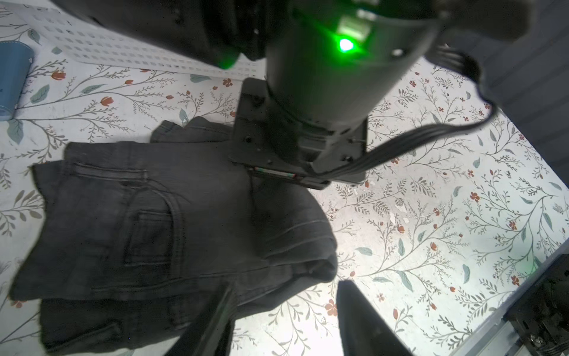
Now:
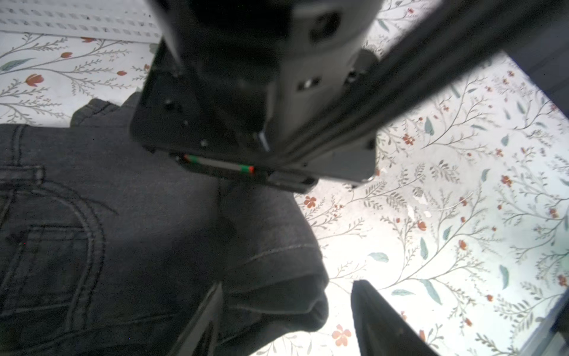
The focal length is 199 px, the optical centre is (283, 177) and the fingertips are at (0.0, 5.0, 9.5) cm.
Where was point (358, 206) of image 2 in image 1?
[350, 210]
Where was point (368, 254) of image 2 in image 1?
[356, 248]
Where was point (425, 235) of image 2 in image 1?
[403, 236]
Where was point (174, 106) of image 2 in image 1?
[251, 139]
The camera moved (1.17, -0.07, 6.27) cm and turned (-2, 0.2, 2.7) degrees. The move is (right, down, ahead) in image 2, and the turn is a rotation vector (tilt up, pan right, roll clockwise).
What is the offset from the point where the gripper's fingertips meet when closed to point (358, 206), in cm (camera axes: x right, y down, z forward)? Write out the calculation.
Match in image 1: (350, 210)
Lens distortion: small
Without the rotation = (350, 210) rotated by (2, -0.2, -2.7) degrees = (350, 200)
Shift in x = 350 − 358 = -8 px, too small to triangulate
Depth ≈ 23.4 cm
Right of the camera ≈ 8.8 cm
Down from the camera ≈ 3.2 cm
Offset = (right, down, depth) − fingertips = (8.8, 3.2, 23.4) − (0.0, 5.0, 9.5) = (8.8, -1.8, 13.9) cm
Between the fingers? no
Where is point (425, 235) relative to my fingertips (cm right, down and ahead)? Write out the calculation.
Match in image 1: (403, 236)
Lens distortion: small
Without the rotation = (403, 236) rotated by (2, -0.2, -2.7) degrees = (403, 223)
Shift in x = 403 − 425 = -22 px
Pixels from centre = 403 − 283 = 120 px
Depth = (focal length × move right − pixels from centre × move ahead) / shift = (199 × 1.17 − 120 × 6.27) / (-22) = (232.83 − 752.4) / (-22) = -519.57 / (-22) = 23.6 cm
Right of the camera ≈ 16.8 cm
Down from the camera ≈ 6.4 cm
Offset = (right, down, depth) − fingertips = (16.8, 6.4, 23.6) − (0.0, 5.0, 9.5) = (16.8, 1.4, 14.1) cm
Between the fingers? no
